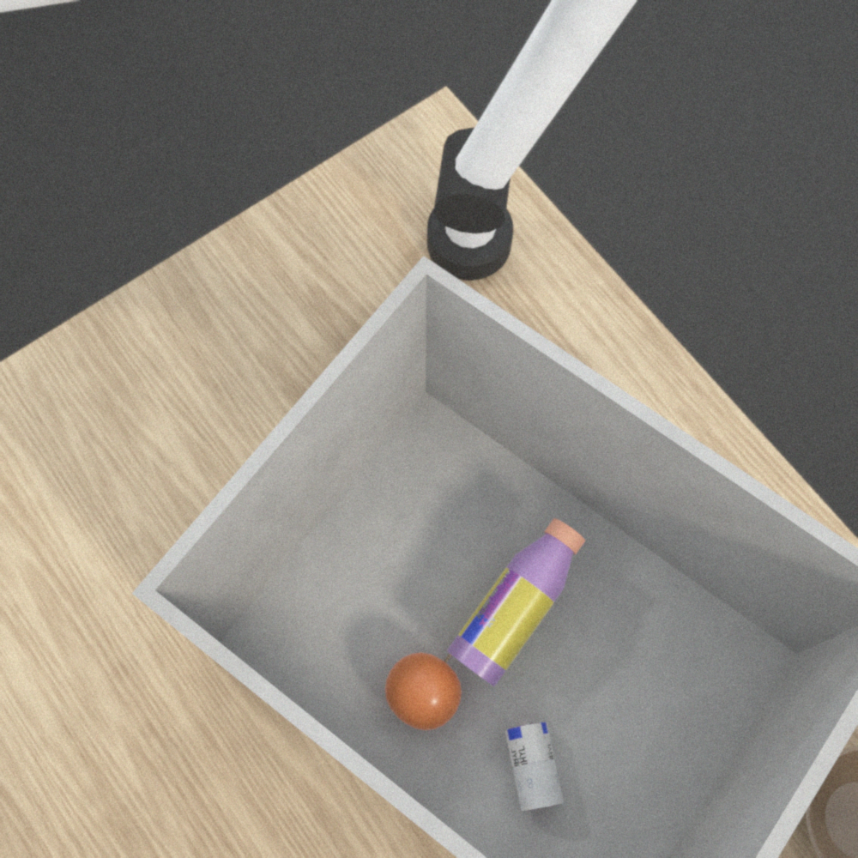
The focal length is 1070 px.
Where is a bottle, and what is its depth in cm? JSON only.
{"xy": [516, 603], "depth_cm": 80.8}
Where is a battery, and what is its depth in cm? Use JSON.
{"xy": [534, 766], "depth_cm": 80.8}
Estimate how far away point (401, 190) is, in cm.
102.4
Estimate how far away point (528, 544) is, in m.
0.901
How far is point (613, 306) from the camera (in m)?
0.982
